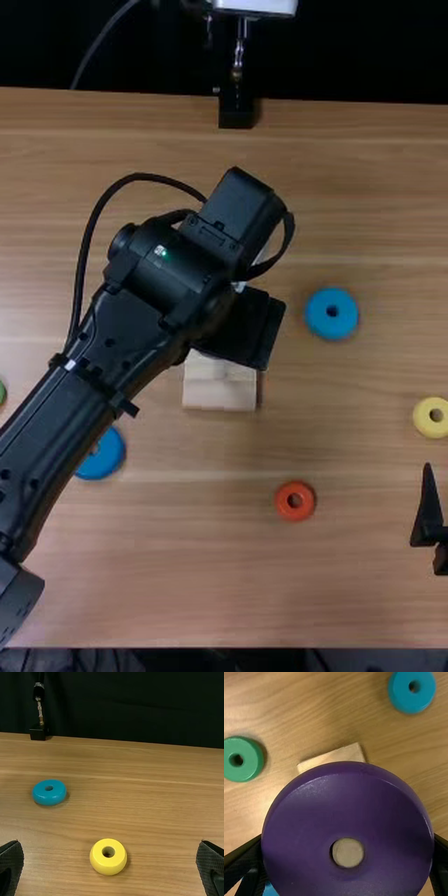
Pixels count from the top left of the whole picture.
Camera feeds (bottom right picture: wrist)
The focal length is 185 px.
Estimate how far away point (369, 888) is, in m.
0.078
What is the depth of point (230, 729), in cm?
23.6
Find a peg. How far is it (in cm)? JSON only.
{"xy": [348, 853], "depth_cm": 7.5}
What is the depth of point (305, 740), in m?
0.249
